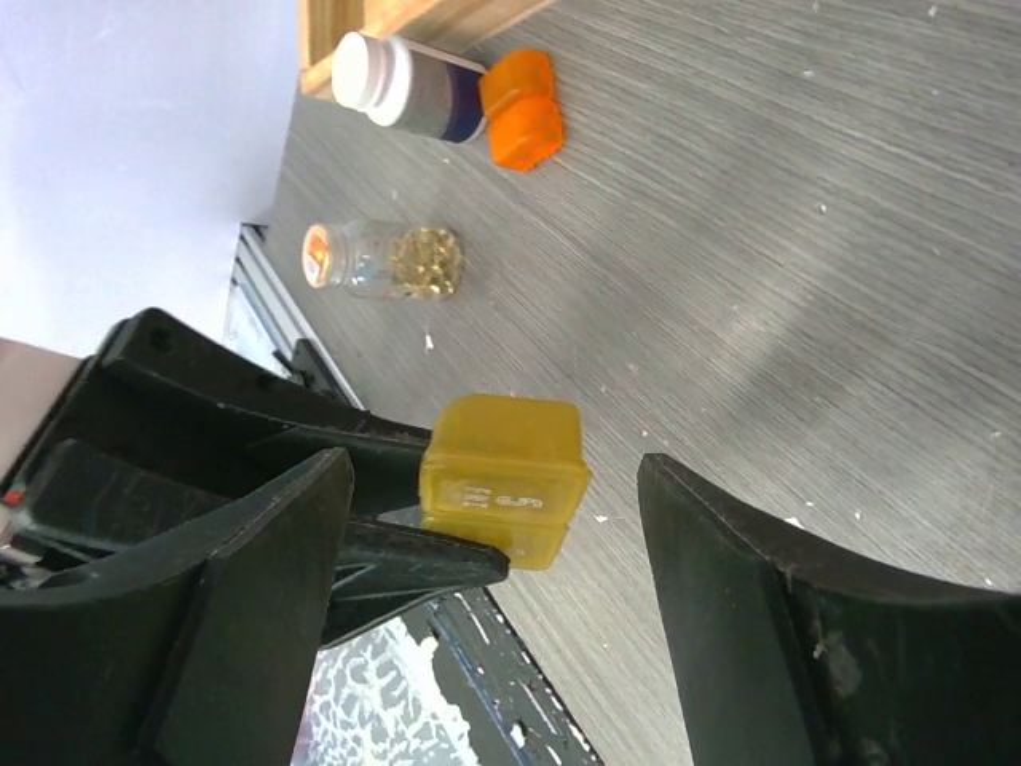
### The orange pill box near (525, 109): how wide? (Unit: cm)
The width of the orange pill box near (525, 109) is 4.4 cm.

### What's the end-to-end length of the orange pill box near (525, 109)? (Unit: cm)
Measured along its longest side, the orange pill box near (525, 109) is about 6.3 cm.

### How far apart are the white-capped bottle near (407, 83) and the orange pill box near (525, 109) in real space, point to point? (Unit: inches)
The white-capped bottle near (407, 83) and the orange pill box near (525, 109) sit about 2.7 in from each other.

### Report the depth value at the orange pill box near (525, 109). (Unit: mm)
The distance from the camera to the orange pill box near (525, 109) is 341 mm.

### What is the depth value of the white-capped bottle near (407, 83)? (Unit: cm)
Along the camera's viewing axis, the white-capped bottle near (407, 83) is 35.0 cm out.

